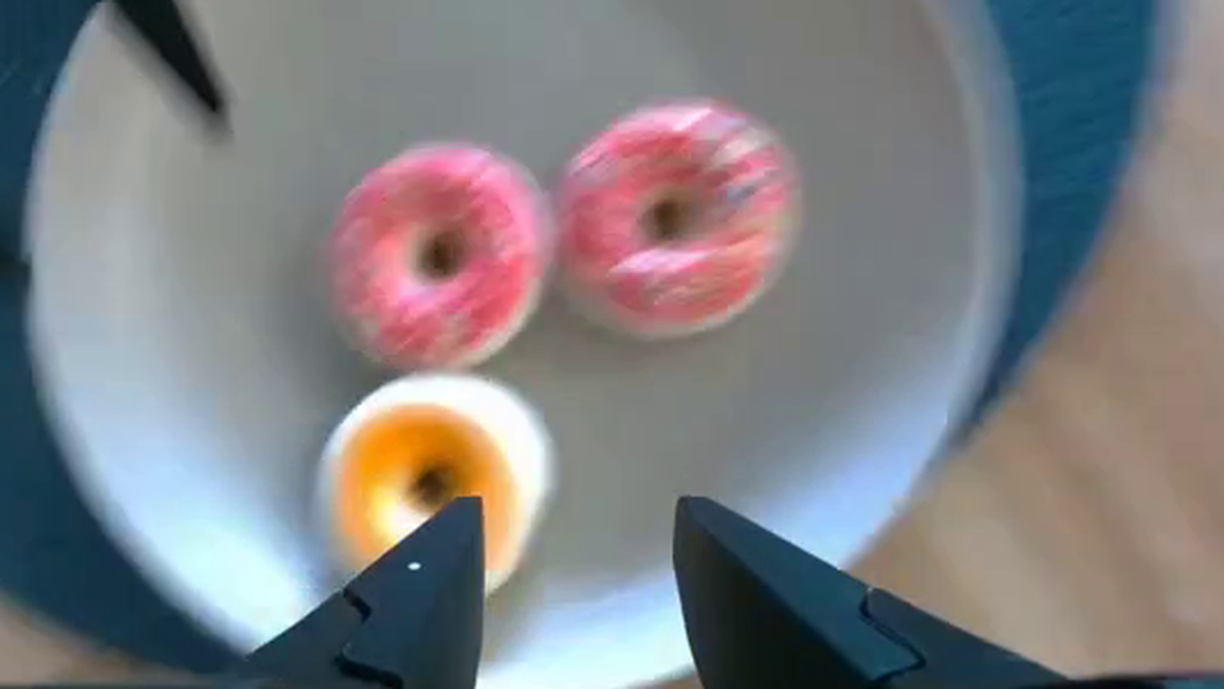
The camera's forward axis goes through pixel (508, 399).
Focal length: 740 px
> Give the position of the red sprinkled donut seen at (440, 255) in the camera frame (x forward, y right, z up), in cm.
(16.6, -1.8, 3.2)
